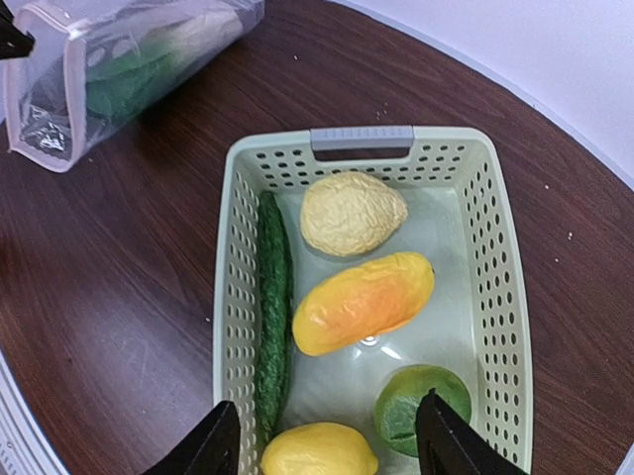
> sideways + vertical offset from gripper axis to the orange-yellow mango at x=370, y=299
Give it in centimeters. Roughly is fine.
The alignment correction needed for the orange-yellow mango at x=370, y=299 in the end effector's frame is 3 cm to the right and 5 cm down.
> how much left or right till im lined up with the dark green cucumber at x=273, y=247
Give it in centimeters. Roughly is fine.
That's 4 cm to the left.
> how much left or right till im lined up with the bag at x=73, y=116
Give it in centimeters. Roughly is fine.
That's 19 cm to the left.
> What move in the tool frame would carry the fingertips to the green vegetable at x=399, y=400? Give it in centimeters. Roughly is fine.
In the end effector's own frame, reaching the green vegetable at x=399, y=400 takes a move of 5 cm to the right, 10 cm down and 8 cm forward.
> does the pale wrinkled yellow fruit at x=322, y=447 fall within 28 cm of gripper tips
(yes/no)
Yes.
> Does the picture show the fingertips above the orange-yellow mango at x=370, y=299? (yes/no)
No.
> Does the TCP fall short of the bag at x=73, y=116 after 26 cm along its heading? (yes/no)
No.
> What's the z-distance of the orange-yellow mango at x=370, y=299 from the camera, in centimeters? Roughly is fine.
The camera is 23 cm from the orange-yellow mango at x=370, y=299.
